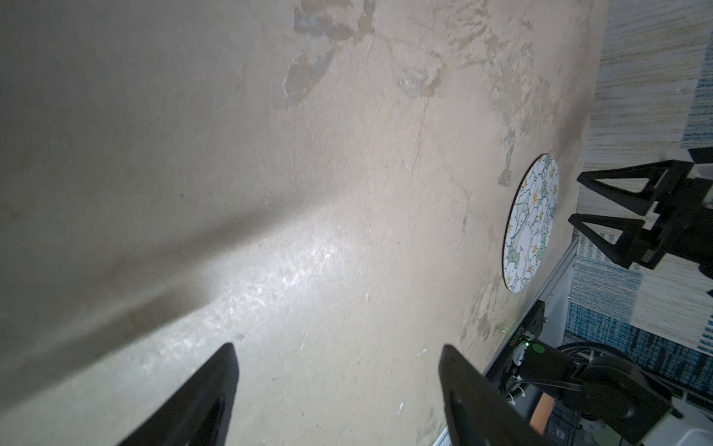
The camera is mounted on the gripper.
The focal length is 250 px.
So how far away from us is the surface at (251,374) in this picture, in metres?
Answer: 0.128 metres
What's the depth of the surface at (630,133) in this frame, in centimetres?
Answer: 42.0 centimetres
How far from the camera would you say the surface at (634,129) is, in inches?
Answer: 16.4 inches
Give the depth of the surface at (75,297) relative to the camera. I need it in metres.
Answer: 0.084 metres
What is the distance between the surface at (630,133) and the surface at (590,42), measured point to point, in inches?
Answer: 7.7 inches
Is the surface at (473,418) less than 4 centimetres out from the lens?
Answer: nope
